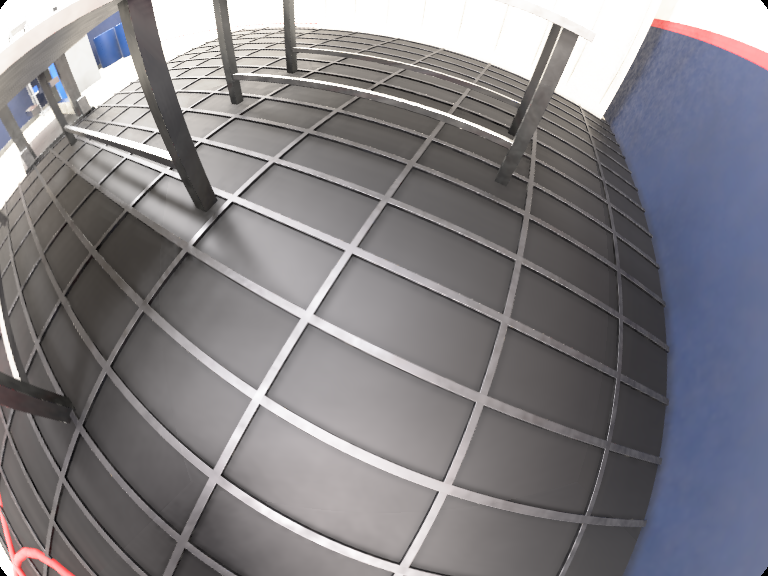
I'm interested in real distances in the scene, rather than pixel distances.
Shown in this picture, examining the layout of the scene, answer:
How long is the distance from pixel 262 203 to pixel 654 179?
2.056 meters

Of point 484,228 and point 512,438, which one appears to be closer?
point 512,438

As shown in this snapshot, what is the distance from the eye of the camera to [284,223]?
0.775 meters

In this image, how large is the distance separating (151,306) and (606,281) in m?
1.490

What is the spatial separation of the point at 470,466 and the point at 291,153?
1.134 metres

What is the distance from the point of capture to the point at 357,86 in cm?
129.8

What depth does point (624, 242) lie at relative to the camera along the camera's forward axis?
3.080 feet

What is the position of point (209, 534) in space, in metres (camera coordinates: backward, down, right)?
(-0.385, 0.555, -0.393)

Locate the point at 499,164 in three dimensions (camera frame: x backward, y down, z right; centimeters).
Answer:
(-105.2, -51.6, 48.2)

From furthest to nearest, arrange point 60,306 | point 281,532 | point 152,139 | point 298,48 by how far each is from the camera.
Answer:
point 298,48
point 152,139
point 60,306
point 281,532

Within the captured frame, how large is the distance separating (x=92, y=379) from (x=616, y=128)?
3.538m

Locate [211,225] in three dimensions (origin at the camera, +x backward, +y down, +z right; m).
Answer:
(-0.760, -0.193, -0.533)

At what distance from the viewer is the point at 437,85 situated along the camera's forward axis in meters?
1.382

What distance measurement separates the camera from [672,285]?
81.1 cm

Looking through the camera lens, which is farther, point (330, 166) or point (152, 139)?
point (152, 139)

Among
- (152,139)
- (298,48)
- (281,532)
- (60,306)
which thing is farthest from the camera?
(298,48)

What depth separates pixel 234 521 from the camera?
0.416 metres

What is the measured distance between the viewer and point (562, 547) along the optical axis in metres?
0.416

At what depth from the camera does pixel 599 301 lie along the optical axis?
762 mm

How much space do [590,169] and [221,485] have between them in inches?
78.43

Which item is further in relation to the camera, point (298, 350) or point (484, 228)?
point (484, 228)

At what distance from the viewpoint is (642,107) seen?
122.3 cm

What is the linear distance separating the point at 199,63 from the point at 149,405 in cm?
269.7
